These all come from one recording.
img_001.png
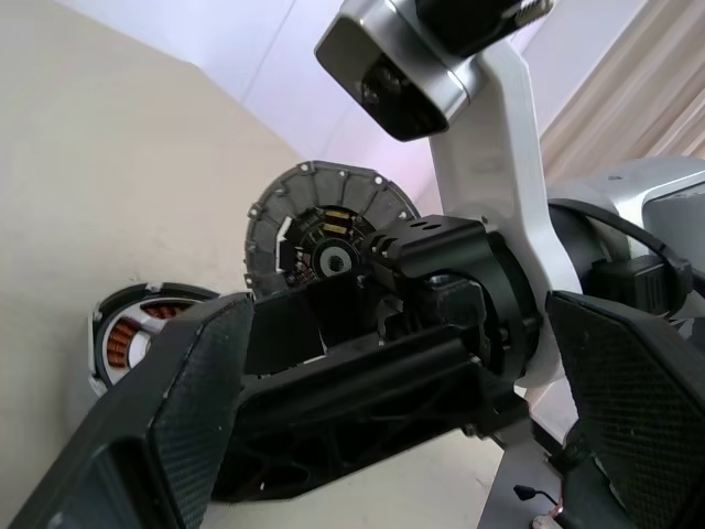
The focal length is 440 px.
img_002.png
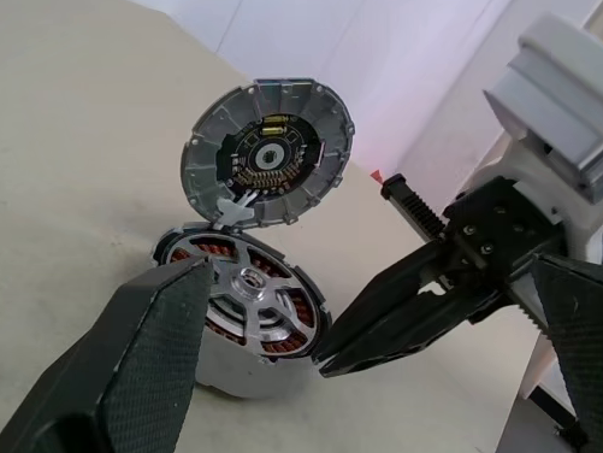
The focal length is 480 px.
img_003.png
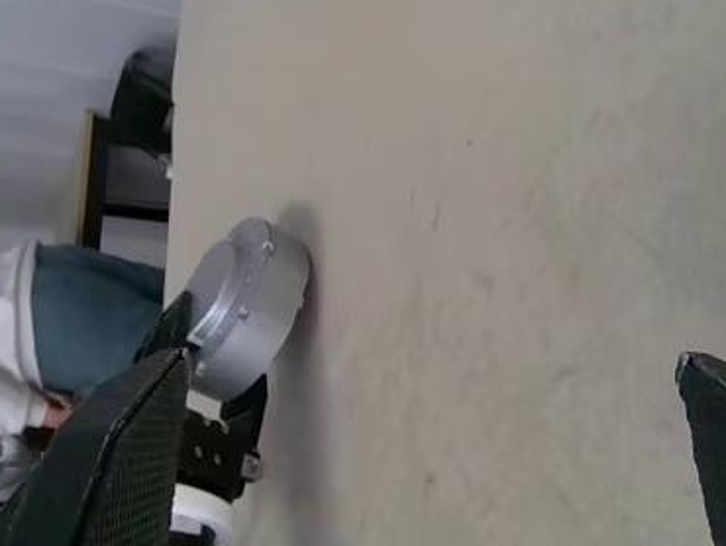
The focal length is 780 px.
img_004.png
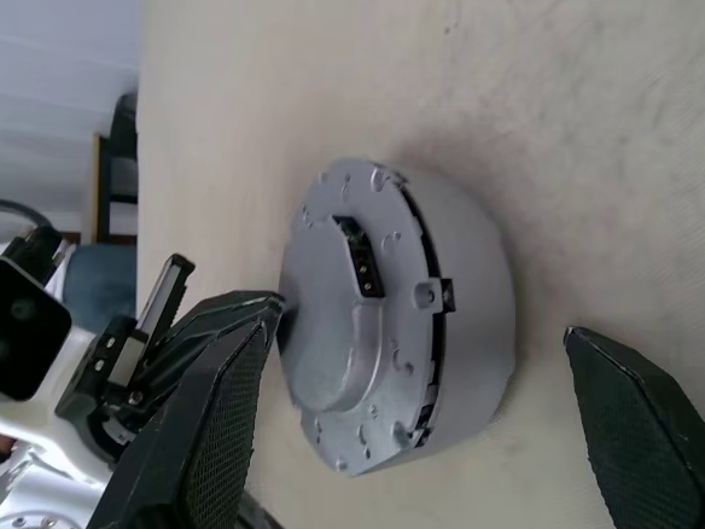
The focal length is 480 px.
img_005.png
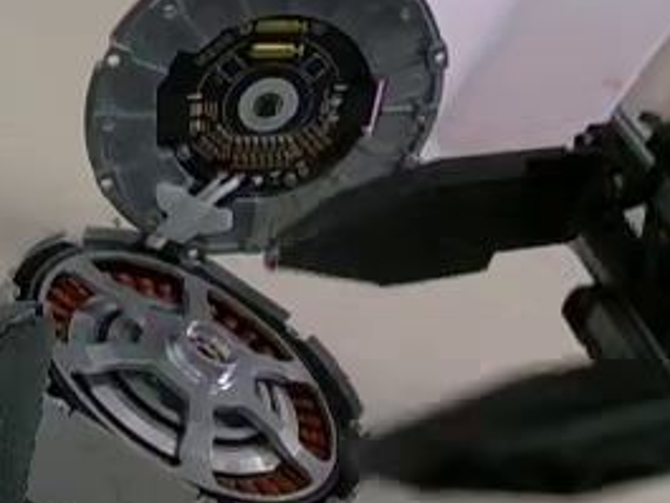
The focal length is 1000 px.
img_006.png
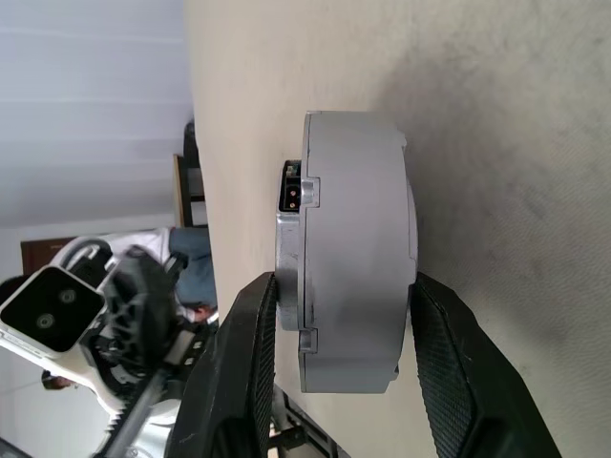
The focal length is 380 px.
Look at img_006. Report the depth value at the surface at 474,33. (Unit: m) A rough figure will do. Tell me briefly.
Roughly 0.10 metres from the viewpoint.

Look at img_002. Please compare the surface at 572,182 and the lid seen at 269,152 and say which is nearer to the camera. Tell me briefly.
The surface at 572,182, it seems.

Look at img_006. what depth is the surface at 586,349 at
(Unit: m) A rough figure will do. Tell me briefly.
Looks like 0.08 metres.

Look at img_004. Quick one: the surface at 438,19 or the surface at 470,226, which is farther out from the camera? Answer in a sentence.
The farther one is the surface at 438,19.

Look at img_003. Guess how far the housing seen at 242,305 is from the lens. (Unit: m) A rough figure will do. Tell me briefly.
Roughly 0.35 metres from the viewpoint.

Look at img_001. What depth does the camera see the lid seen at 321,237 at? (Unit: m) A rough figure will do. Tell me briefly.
Close to 0.16 metres.

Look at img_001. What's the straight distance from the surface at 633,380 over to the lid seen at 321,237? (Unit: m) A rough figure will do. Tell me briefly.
About 0.11 metres apart.

